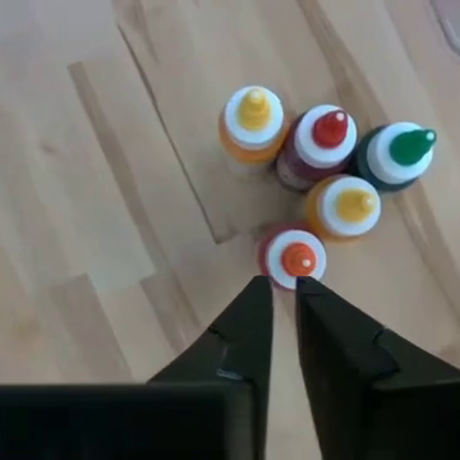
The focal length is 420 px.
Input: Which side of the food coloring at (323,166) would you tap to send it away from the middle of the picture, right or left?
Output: left
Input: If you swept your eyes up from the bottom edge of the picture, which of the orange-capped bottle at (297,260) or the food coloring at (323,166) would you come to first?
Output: the orange-capped bottle
